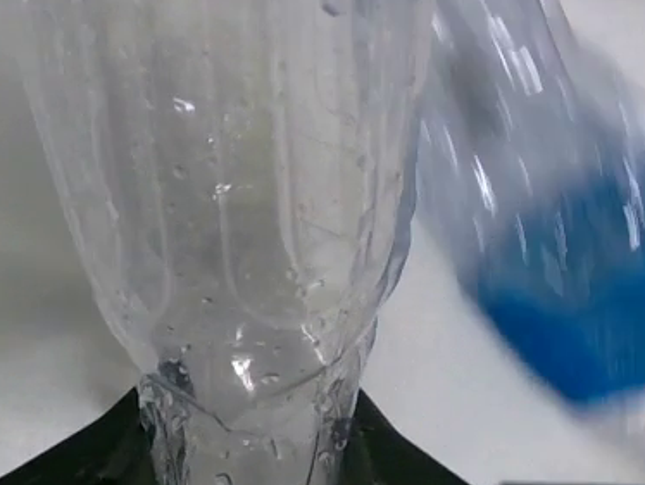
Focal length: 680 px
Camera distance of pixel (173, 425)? 10.8 cm
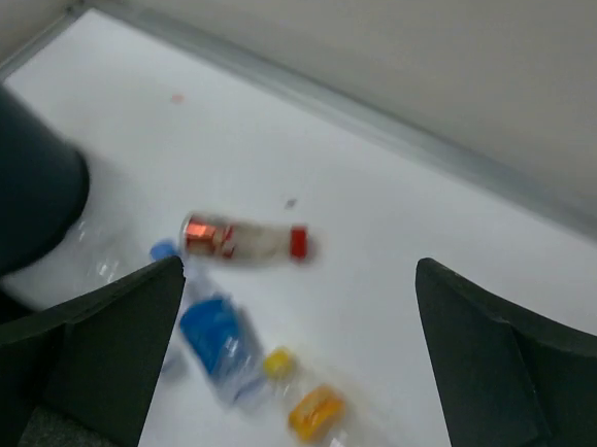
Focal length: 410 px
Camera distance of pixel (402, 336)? 44.8 cm
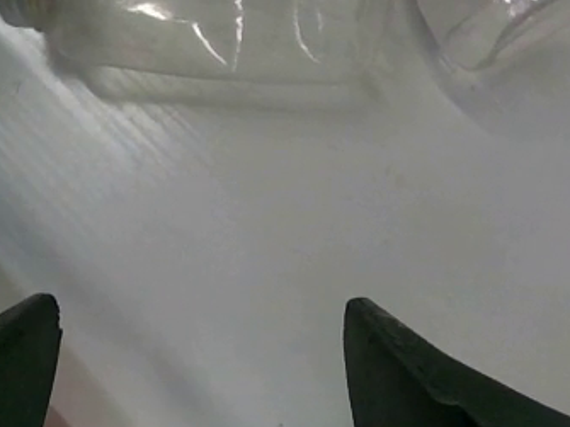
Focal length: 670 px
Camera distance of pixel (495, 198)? 26.9 cm
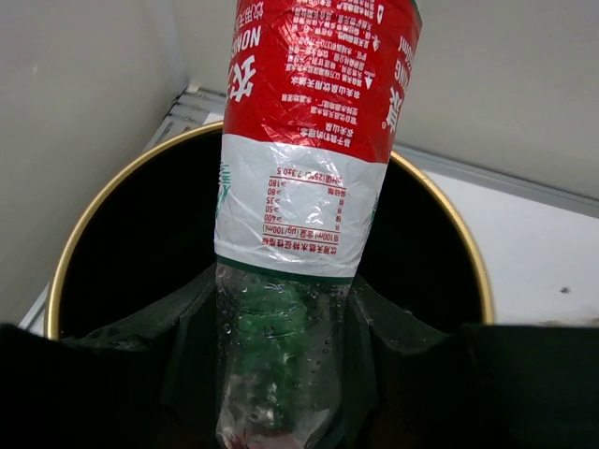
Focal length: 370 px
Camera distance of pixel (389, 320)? 8.5 cm
